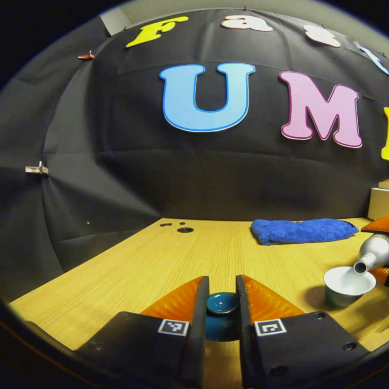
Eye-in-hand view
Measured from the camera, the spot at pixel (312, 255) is 305 mm away.
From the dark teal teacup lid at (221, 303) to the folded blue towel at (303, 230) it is 427 mm.
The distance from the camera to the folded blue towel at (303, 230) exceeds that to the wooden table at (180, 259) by 71 mm.
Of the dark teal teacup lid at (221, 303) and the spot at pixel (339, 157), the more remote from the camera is the spot at pixel (339, 157).
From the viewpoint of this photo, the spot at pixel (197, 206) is 646 mm away.
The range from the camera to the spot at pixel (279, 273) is 255 mm.
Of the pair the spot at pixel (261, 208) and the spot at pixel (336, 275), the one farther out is the spot at pixel (261, 208).
